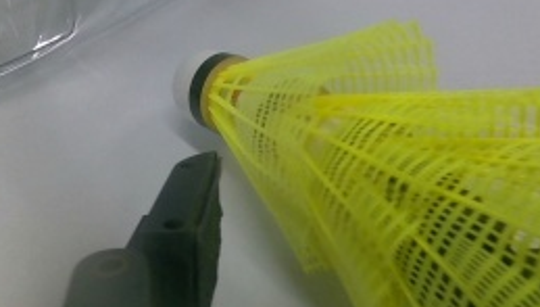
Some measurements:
[request] Is point [465, 61] at a shallower depth than point [290, 253]? Answer yes or no.
[reply] No.
[request] Estimate how far point [115, 53] lies from point [465, 61] in the physical scene. Tell me briefly.
[reply] The distance separating point [465, 61] and point [115, 53] is roughly 14.2 cm.
[request] quick check: point [232, 92] or point [307, 136] closer to cam? Use a full sentence.
[reply] In the comparison between point [232, 92] and point [307, 136], the closer to the camera is point [307, 136].
[request] Calculate the distance from point [232, 92] to point [86, 115]. Tell me briefly.
[reply] Point [232, 92] and point [86, 115] are 7.9 cm apart.
[request] Next, the distance between point [530, 13] and point [290, 253]. Tell me briefly.
[reply] Straight-line distance, point [530, 13] to point [290, 253]: 14.8 cm.
[request] What's the depth of point [530, 13] in this frame? Tell me briefly.
[reply] By my estimate, point [530, 13] is 19.1 cm from the camera.
[request] How far does the camera sit from point [86, 115]? Tell me briefly.
[reply] From the lens, point [86, 115] is about 16.9 cm away.
